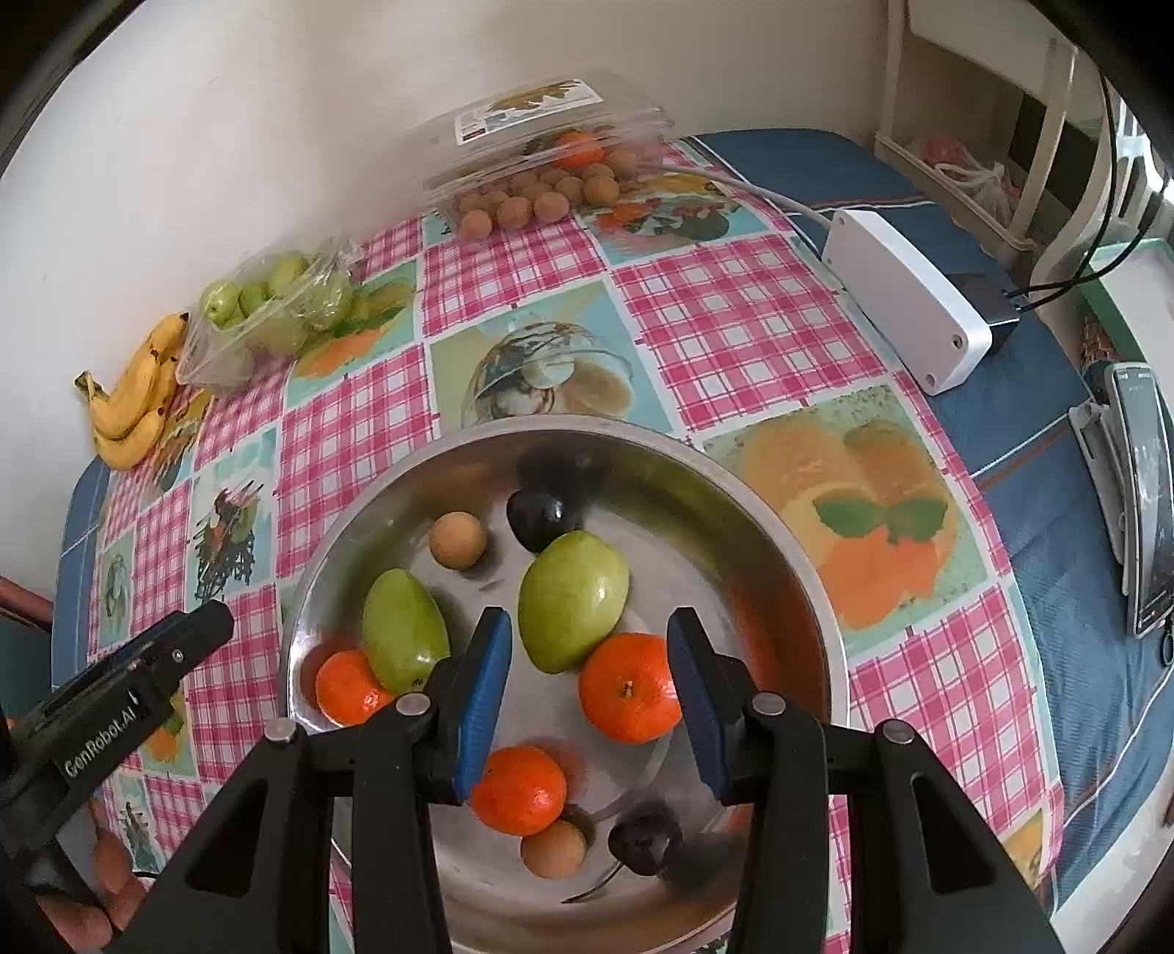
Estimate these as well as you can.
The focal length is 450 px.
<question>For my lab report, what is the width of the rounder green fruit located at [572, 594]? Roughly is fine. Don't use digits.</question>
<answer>five centimetres</answer>
